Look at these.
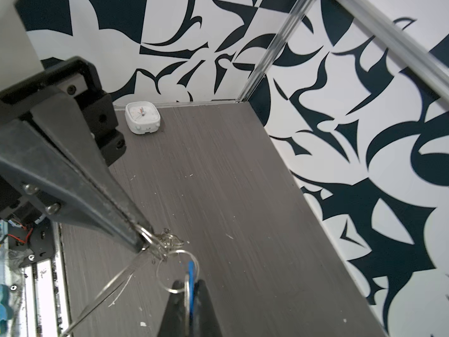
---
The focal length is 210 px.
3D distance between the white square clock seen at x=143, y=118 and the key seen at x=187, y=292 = 562 millimetres
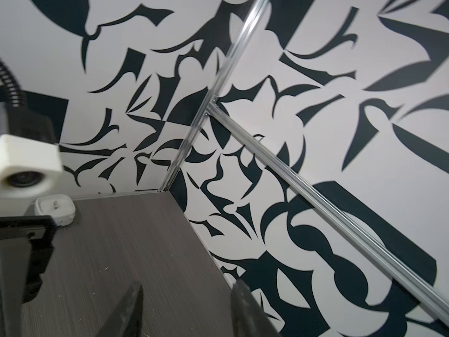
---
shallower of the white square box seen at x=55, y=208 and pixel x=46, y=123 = pixel x=46, y=123
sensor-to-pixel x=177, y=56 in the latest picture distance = 648 millimetres
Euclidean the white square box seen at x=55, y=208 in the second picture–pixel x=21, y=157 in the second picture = 564 millimetres
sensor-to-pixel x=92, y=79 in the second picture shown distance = 515 millimetres
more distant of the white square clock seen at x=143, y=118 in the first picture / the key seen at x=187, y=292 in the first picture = the white square clock
